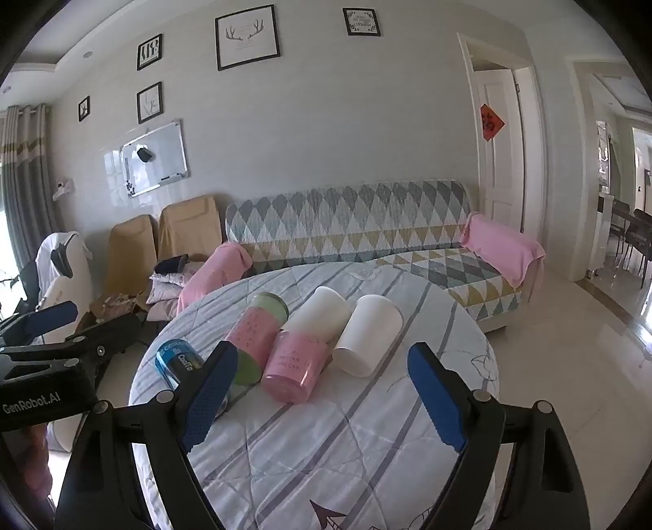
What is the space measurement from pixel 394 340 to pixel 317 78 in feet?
5.342

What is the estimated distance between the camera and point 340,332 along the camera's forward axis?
0.335 m

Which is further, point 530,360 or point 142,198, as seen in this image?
point 142,198

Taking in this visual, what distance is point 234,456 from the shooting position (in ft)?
0.650

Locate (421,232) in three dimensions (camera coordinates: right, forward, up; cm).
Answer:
(60.7, 143.5, 29.1)

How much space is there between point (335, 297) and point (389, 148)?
4.809ft

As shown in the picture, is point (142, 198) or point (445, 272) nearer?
point (445, 272)

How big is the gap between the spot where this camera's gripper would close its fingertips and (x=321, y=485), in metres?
0.150

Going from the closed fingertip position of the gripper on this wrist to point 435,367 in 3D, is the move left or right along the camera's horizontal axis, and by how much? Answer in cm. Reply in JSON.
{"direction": "right", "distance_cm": 4.5}

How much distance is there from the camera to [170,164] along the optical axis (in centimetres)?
138.3

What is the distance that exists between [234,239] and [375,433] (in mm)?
1389

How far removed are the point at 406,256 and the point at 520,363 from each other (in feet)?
3.044

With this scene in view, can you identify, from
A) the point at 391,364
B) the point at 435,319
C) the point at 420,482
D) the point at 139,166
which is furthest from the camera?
the point at 139,166

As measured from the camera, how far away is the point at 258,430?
22.9 cm

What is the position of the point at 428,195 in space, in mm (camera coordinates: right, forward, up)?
(672, 1416, 526)

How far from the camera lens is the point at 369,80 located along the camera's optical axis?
1.226 meters

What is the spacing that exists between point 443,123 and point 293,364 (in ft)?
6.026

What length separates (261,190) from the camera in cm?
151.9

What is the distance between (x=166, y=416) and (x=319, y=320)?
269 millimetres

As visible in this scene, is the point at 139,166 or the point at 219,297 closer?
the point at 219,297

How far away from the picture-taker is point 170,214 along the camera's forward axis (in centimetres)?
149.0

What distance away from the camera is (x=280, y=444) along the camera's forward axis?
0.211m

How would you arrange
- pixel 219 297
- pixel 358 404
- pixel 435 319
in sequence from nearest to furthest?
pixel 358 404, pixel 435 319, pixel 219 297

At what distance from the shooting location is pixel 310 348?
0.272m

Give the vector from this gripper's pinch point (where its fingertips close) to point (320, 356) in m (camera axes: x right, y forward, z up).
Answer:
(-0.002, 0.146, -0.050)

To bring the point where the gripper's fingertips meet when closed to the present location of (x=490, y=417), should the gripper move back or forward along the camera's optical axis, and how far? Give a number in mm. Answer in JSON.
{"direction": "back", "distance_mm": 71}

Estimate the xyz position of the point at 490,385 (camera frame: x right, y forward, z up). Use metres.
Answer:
(0.200, 0.230, -0.125)
